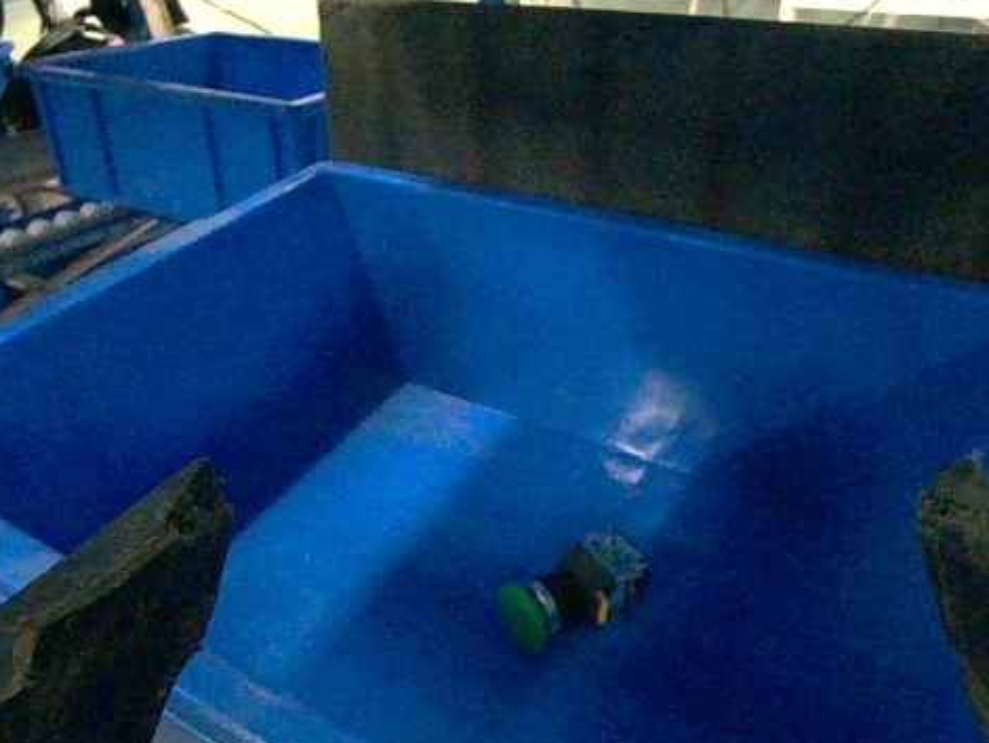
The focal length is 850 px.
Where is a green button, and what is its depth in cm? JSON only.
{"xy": [567, 584], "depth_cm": 43.5}
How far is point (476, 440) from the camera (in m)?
0.572
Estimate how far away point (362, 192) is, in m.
0.575
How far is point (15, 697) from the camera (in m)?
0.065
